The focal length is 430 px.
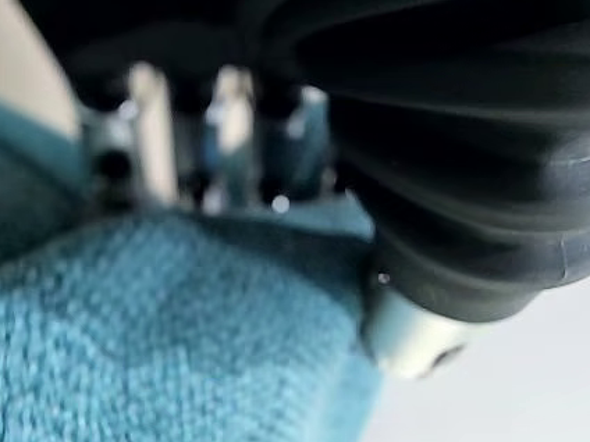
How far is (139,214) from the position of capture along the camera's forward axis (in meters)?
0.084

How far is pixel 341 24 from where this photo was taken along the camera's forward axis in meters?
0.063

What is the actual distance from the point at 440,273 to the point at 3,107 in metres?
0.101

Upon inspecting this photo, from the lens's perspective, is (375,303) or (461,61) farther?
(375,303)

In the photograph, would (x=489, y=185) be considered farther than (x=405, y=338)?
No

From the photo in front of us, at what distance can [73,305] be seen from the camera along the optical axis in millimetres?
73

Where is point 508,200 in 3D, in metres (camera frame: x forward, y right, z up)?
(0.062, 0.028, 0.002)

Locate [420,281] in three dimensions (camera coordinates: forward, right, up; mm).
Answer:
(77, 22, -11)

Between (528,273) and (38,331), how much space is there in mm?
79

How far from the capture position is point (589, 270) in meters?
0.072

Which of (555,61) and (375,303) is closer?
(555,61)

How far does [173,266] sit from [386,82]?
0.051 m

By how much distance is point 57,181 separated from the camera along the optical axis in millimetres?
94

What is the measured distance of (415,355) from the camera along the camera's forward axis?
8.7cm

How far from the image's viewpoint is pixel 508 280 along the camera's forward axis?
2.72 inches

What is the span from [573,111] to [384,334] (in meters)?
0.051

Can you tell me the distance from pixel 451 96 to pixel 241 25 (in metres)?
0.036

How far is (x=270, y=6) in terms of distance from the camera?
6.7 centimetres

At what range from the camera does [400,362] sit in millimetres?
90

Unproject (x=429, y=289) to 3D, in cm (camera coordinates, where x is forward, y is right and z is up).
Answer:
(7.7, 2.3, -1.2)
